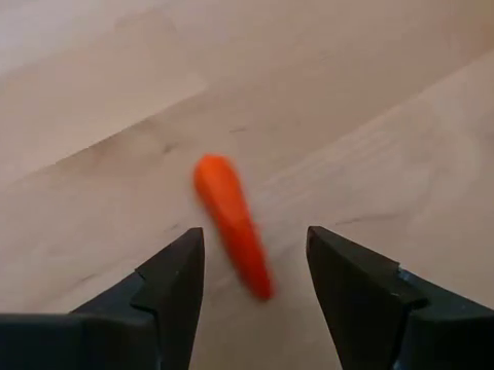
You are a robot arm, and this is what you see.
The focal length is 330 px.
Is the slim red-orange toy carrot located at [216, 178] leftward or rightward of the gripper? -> Left
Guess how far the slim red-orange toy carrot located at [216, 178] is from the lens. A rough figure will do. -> 0.12 m
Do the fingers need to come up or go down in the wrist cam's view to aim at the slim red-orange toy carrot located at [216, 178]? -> Up
